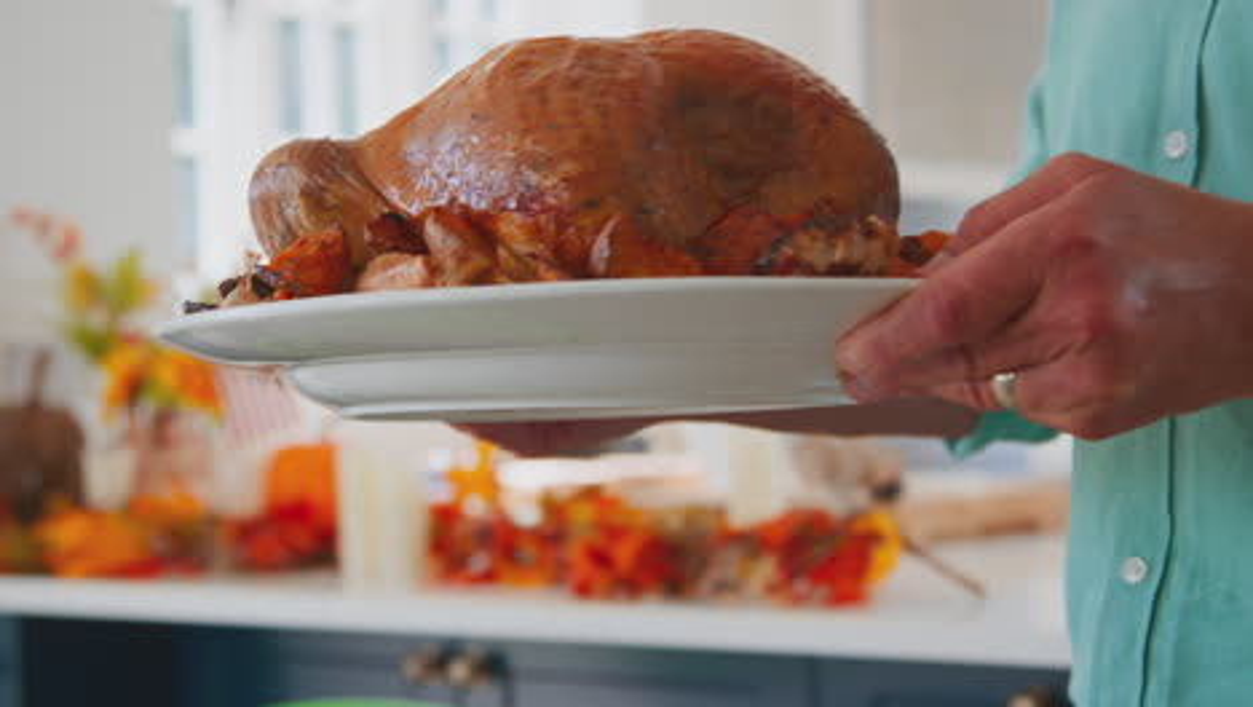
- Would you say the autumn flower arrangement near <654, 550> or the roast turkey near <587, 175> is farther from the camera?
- I think the autumn flower arrangement.
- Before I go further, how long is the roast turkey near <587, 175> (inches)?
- Approximately 13.2 in.
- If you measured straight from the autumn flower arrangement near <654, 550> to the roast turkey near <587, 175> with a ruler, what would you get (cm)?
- It's about 112.1 cm.
